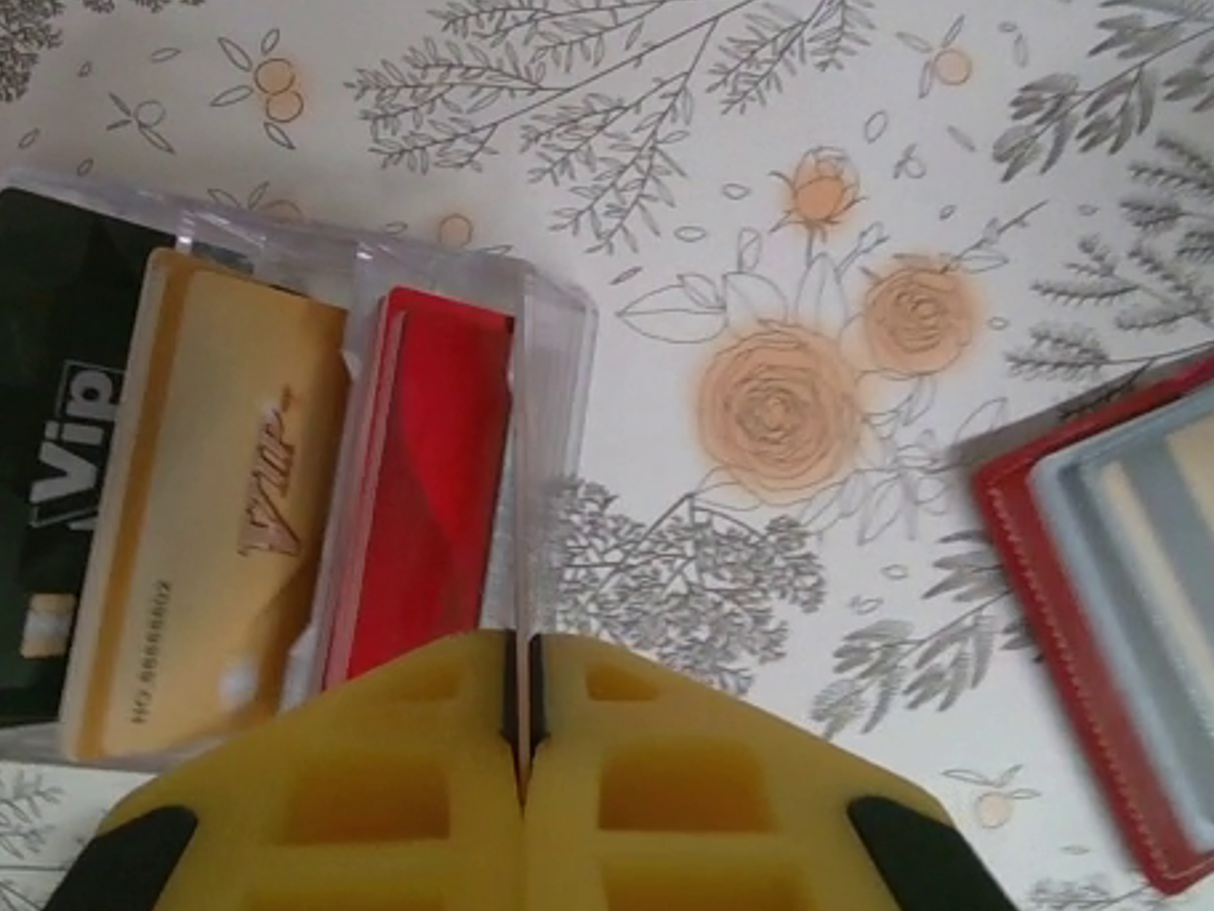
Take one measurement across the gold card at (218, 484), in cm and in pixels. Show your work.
Physical size ≈ 8.5 cm
Edge pixels: (167, 749), (257, 284)
Apparent size = √((257 - 167)² + (749 - 284)²) = 474 px
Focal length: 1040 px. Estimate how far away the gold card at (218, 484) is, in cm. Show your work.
Distance = focal length × physical size / apparent size = 1040 × 8.5 / 474 = 18.6 cm
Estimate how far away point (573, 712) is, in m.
0.076
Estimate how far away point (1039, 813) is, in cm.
23.9
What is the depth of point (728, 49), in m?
0.259
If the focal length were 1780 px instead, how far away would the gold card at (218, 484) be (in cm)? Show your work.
Distance = focal length × physical size / apparent size = 1780 × 8.5 / 474 = 31.9 cm
